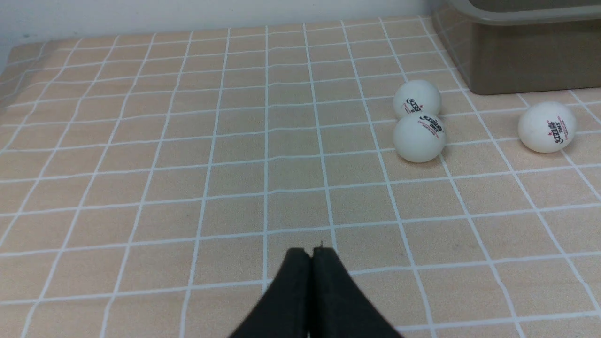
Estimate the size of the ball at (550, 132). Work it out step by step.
Actual span ≈ 3.9 cm
Endpoints: (533, 106), (561, 149)
Span in the image = √((561 - 533)² + (149 - 106)²) = 51 px
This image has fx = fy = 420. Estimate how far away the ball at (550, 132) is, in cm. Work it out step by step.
Depth = focal length × actual span / span in the image = 420 × 3.9 / 51 = 32.1 cm
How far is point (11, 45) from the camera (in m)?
0.54
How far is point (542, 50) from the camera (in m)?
0.35
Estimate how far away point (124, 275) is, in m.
0.28
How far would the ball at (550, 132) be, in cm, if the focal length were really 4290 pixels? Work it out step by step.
Depth = focal length × actual span / span in the image = 4290 × 3.9 / 51 = 328.1 cm
